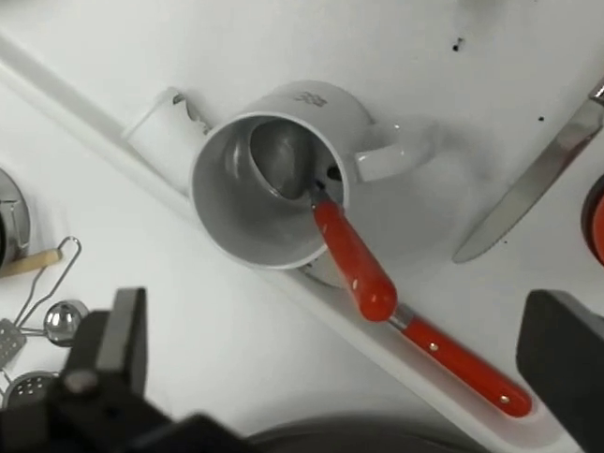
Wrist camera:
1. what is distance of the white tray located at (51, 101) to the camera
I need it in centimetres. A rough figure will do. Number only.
44
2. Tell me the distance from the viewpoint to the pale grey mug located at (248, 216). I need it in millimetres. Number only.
398
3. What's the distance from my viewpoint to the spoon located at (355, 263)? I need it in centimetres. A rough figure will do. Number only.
28
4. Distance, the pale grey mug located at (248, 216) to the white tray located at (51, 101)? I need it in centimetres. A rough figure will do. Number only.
16
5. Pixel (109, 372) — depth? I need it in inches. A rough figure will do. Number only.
5
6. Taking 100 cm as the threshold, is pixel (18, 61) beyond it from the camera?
no
